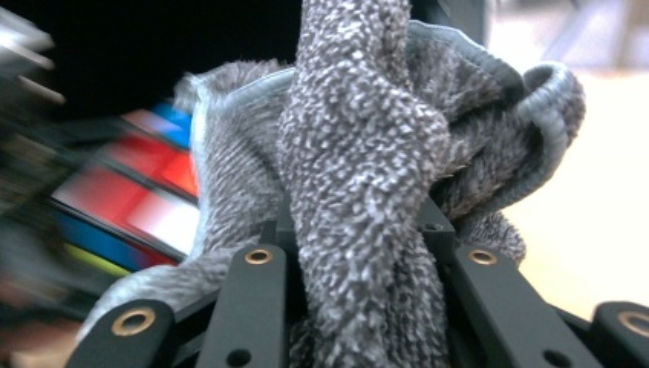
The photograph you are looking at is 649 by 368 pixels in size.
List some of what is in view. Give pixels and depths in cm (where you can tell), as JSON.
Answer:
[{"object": "cloth", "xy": [368, 154], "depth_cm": 6.7}, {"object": "cube", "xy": [144, 190]}]

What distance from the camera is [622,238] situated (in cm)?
22.1

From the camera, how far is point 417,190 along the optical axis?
2.58 inches

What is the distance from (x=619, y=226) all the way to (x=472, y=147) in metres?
0.213

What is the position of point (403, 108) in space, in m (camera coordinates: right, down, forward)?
(0.016, -0.015, 0.068)

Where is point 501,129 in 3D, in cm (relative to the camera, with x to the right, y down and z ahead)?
(5.1, -1.5, 9.5)

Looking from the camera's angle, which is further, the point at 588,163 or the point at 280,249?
the point at 588,163

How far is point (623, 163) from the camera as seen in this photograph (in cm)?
27.2

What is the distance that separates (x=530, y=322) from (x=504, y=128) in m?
0.059

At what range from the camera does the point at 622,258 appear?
21.1 centimetres

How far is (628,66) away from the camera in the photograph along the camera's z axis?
125.6cm

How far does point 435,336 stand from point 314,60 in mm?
62

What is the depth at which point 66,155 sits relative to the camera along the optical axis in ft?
0.501

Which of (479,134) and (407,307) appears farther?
(479,134)

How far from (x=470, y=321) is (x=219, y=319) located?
0.044m

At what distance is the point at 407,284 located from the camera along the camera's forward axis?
0.066 metres

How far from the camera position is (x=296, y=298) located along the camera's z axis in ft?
0.239

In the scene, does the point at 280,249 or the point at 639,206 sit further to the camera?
the point at 639,206
